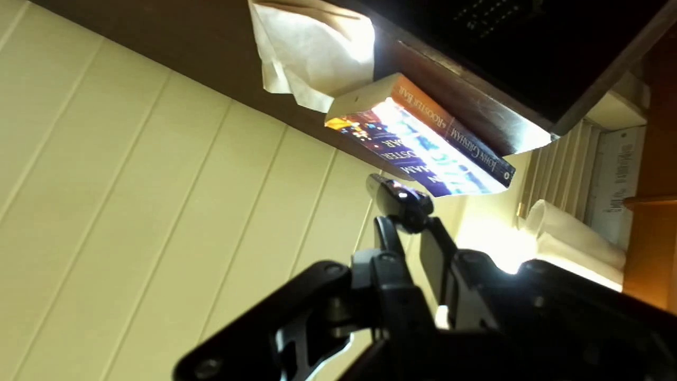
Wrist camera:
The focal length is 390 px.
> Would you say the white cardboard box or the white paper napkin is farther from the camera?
The white cardboard box
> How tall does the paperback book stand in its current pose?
Approximately 3.4 centimetres
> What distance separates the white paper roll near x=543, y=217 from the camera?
Approximately 66.7 centimetres
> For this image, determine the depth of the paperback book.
Approximately 35.6 centimetres
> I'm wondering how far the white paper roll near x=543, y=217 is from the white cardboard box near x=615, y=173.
Approximately 32.9 centimetres
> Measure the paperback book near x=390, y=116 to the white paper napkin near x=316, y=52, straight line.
Approximately 8.7 centimetres
